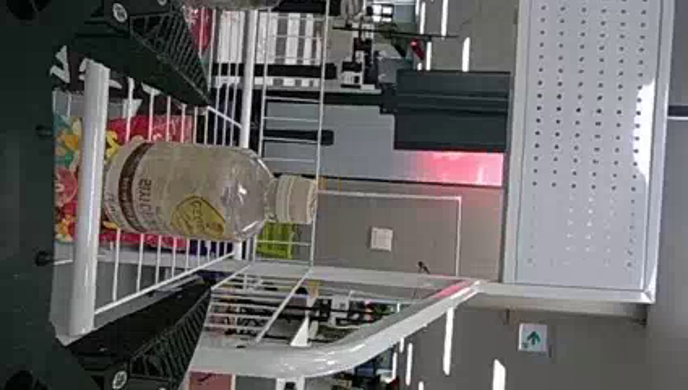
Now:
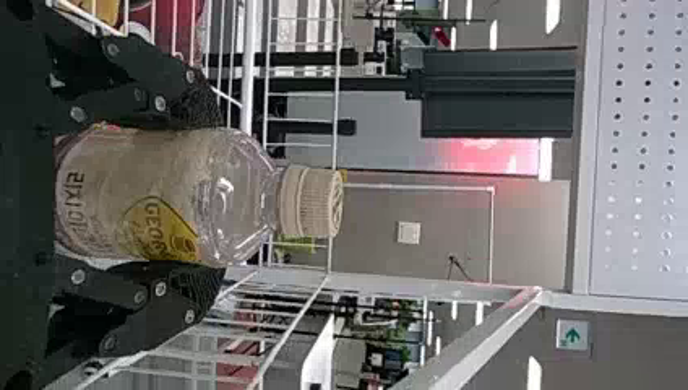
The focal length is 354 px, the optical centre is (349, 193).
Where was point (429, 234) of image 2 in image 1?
[400, 241]
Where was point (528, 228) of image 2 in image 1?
[492, 236]
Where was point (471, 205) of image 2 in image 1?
[440, 214]
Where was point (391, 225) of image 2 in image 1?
[365, 231]
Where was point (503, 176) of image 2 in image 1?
[472, 186]
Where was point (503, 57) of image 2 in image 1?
[467, 79]
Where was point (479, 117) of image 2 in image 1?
[447, 133]
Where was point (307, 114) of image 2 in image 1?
[286, 123]
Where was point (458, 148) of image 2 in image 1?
[429, 159]
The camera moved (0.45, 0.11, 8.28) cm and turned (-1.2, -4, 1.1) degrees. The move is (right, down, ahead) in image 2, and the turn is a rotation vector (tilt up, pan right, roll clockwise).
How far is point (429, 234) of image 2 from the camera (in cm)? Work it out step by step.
In image 1: (400, 241)
Lens distortion: small
With the camera's turn undone = (400, 241) rotated by (1.2, 4, -1.1) degrees = (426, 233)
Disparity in x = 426 - 429 = -3 px, too small to triangulate
Depth by eye ≈ 195.6 cm
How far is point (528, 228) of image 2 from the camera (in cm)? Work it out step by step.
In image 1: (492, 236)
Lens distortion: small
With the camera's turn undone = (492, 236) rotated by (1.2, 4, -1.1) degrees = (522, 227)
Disparity in x = 522 - 528 = -6 px, too small to triangulate
Depth by eye ≈ 188.7 cm
